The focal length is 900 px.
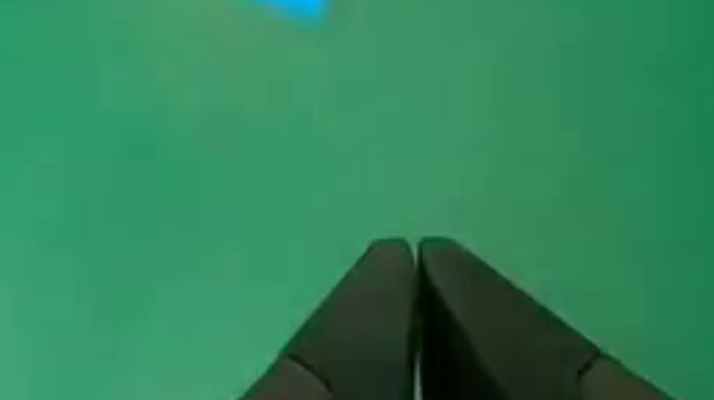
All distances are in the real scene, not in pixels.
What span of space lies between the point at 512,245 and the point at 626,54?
0.254 ft

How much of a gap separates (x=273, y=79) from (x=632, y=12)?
12.7 cm

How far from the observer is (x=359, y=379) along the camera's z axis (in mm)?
71

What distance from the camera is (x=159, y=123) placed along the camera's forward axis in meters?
0.282

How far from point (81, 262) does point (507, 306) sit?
0.719 ft

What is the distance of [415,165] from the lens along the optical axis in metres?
0.299

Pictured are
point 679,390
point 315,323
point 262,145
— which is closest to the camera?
point 315,323

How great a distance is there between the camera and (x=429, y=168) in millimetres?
300

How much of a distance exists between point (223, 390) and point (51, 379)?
0.054m

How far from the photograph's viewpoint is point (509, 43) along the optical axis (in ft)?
0.990

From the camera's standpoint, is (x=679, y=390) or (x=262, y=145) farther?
(x=679, y=390)

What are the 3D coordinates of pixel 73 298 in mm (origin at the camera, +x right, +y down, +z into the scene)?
(-88, 30, 282)

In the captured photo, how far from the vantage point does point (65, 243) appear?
280 mm

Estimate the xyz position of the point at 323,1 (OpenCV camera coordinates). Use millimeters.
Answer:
(-11, -65, 288)

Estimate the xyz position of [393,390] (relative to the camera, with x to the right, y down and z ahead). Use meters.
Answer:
(0.003, 0.014, 0.069)

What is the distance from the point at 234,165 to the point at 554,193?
10.9cm

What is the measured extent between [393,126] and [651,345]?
0.397 ft

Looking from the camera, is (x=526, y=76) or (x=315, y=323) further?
(x=526, y=76)

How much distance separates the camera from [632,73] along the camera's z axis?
0.311m

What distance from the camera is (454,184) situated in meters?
0.303

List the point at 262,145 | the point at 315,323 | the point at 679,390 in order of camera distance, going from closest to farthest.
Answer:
the point at 315,323, the point at 262,145, the point at 679,390

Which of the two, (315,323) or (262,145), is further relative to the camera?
(262,145)

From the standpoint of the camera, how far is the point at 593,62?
308 mm
